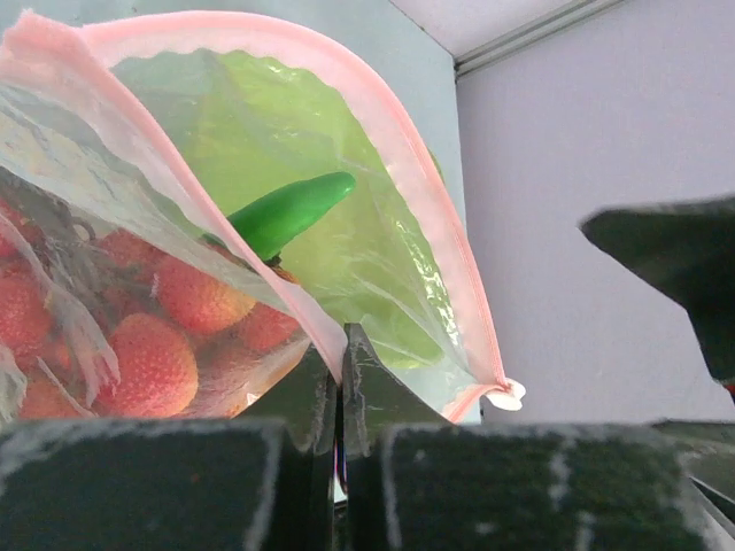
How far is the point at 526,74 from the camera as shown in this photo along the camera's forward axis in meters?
0.890

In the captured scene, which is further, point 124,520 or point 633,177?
point 633,177

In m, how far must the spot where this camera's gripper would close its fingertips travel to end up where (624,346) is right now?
0.708

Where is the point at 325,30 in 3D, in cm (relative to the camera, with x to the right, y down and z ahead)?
(-5.5, -31.8, 63.7)

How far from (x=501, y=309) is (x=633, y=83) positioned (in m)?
0.409

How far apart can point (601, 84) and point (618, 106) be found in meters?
0.050

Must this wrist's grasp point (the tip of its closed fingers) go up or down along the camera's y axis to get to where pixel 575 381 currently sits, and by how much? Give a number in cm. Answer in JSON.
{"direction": "down", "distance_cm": 14.5}

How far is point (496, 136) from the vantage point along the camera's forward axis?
91.0 cm

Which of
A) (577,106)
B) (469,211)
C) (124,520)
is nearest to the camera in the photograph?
(124,520)

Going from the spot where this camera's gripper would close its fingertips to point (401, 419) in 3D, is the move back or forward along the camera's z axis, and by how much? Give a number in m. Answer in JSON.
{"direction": "back", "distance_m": 0.067}

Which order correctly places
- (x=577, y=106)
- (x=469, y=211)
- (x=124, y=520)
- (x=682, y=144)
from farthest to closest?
1. (x=469, y=211)
2. (x=577, y=106)
3. (x=682, y=144)
4. (x=124, y=520)

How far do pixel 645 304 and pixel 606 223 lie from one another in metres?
0.625

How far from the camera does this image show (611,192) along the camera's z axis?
77.5 centimetres

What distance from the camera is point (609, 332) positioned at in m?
0.754

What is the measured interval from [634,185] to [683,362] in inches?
10.45

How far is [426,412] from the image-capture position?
86mm

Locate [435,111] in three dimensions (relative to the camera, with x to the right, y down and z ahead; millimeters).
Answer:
(113, -274, 831)

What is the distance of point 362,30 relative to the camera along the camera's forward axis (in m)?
0.704

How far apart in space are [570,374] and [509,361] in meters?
0.100

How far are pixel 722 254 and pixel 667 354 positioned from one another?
1.943ft

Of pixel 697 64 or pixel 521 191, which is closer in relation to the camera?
pixel 697 64

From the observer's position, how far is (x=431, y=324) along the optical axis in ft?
0.706

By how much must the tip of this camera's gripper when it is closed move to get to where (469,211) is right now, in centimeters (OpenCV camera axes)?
(19.5, -13.7, 77.7)

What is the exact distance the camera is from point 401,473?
0.109 feet

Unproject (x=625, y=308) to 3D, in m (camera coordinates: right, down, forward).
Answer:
(0.380, 0.049, 0.743)

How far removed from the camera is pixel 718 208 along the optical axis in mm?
182

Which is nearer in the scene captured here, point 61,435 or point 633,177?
point 61,435
